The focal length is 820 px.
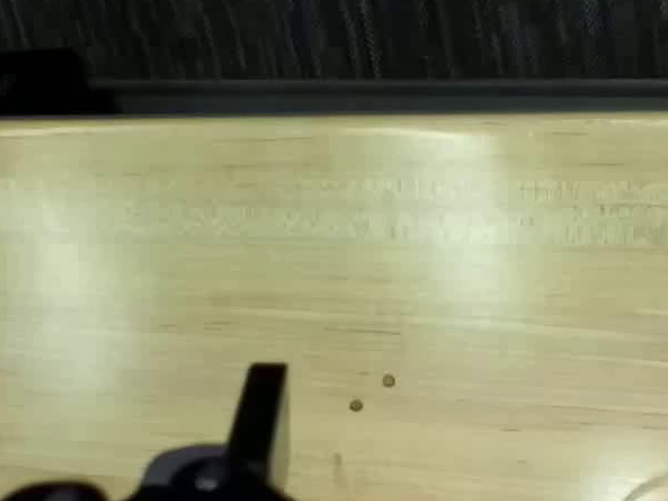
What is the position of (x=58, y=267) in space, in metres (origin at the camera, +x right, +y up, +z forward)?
(-0.135, -0.009, 0.410)

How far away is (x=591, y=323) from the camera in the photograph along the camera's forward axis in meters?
0.34

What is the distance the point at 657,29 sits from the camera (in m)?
1.21

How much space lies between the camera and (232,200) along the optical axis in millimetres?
376

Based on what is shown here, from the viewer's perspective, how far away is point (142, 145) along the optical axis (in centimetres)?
38.3

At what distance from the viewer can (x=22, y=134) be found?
0.40 m

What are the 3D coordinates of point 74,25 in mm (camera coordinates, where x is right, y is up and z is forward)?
(-443, 384, 1456)

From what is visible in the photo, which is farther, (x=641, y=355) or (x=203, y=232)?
(x=203, y=232)

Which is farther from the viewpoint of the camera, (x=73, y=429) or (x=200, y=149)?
(x=73, y=429)

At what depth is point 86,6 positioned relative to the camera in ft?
4.73

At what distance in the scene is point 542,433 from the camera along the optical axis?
0.36 m

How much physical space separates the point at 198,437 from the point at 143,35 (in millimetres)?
1137

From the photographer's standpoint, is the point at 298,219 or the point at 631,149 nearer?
the point at 631,149

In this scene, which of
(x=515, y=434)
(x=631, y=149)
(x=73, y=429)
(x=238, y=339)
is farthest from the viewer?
(x=73, y=429)

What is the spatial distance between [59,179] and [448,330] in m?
0.20

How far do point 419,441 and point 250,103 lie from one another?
108.6 centimetres

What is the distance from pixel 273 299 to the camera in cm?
38.1

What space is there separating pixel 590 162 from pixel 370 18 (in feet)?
3.39

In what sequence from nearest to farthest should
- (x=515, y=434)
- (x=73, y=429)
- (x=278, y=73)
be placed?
(x=515, y=434) < (x=73, y=429) < (x=278, y=73)

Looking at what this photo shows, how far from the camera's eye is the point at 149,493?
115mm

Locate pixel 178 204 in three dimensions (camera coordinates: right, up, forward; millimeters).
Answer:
(-71, 21, 384)

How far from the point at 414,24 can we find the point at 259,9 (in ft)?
0.83

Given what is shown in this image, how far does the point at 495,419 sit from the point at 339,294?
0.296 ft
